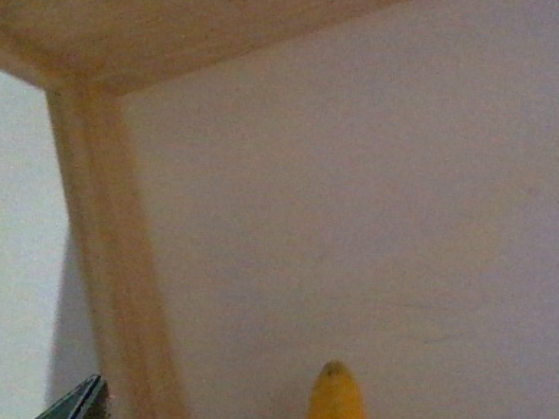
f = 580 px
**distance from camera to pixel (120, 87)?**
Looks like 32.2cm.

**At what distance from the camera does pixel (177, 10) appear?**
Around 26.3cm.

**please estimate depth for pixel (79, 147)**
29.8cm from the camera.

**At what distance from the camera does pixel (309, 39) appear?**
That's 31.2cm.

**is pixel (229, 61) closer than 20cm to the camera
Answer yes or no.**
no

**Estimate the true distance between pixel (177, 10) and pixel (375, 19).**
approx 10.4cm

